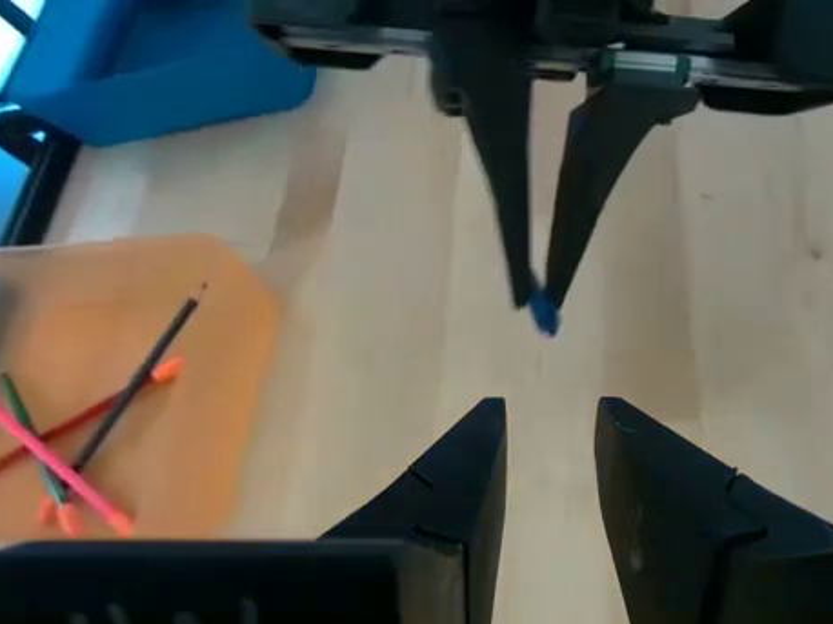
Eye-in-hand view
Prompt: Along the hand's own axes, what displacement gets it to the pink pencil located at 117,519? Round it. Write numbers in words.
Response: left by twenty-four centimetres; down by seventeen centimetres; forward by twenty centimetres

